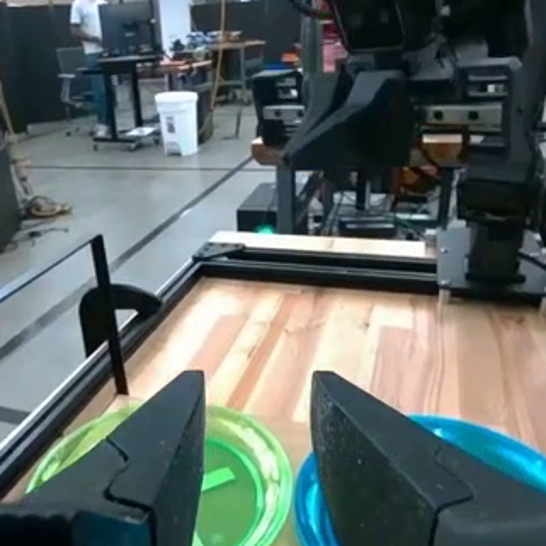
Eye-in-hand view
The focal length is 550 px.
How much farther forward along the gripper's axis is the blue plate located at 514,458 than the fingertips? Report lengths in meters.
about 0.186 meters

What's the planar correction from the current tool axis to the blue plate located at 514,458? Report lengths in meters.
right: 0.172 meters; down: 0.149 meters

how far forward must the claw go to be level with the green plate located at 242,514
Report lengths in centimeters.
about 16.5 centimeters

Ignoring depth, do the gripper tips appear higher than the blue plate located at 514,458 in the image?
yes

